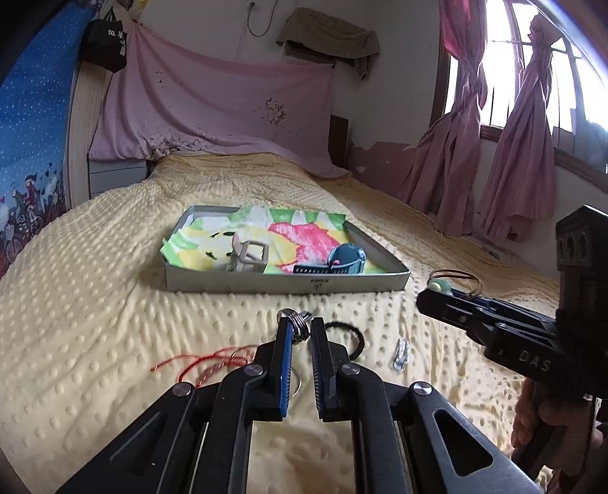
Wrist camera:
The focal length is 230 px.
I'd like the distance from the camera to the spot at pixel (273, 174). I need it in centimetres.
104.8 centimetres
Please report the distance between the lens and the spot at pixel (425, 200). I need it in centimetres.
103.5 centimetres
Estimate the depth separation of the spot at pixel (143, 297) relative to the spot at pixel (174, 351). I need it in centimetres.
4.3 centimetres
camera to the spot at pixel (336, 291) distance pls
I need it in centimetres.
30.2 centimetres
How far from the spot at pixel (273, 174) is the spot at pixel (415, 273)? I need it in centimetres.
84.5 centimetres
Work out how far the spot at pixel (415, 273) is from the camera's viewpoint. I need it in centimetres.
42.1 centimetres
